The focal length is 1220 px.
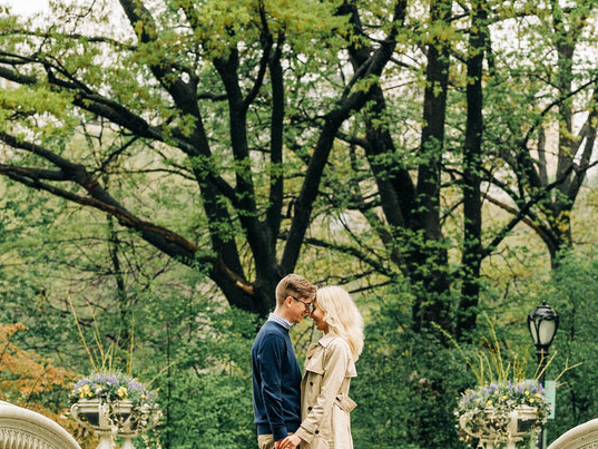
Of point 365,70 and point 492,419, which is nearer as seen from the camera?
point 492,419

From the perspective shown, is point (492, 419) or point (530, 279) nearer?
point (492, 419)

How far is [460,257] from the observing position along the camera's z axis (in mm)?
24745

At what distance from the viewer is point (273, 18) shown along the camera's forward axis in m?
17.0

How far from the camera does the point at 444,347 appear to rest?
71.5 feet

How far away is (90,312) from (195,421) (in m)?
5.82

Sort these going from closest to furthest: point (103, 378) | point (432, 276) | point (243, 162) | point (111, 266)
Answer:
point (103, 378) < point (243, 162) < point (432, 276) < point (111, 266)

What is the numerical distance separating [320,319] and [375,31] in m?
16.1

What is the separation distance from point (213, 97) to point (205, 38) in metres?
4.54

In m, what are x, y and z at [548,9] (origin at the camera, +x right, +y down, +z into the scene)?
(4.49, -3.87, 22.12)

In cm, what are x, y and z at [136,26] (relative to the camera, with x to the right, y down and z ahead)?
(-247, -300, 1856)

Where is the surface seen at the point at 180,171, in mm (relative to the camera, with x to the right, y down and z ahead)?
(-2119, -958, 21946)

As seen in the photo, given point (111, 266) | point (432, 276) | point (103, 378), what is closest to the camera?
point (103, 378)

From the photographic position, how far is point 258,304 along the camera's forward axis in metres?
20.9

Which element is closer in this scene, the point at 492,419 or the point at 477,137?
the point at 492,419

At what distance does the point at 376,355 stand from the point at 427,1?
6.23 metres

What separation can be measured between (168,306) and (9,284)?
4591mm

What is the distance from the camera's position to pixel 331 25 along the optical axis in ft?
56.1

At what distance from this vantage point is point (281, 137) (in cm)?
1953

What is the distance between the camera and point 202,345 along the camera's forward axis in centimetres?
2160

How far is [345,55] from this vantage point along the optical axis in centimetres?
2619

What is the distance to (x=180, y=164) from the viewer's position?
21.2 metres

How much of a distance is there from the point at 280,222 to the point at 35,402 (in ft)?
17.0
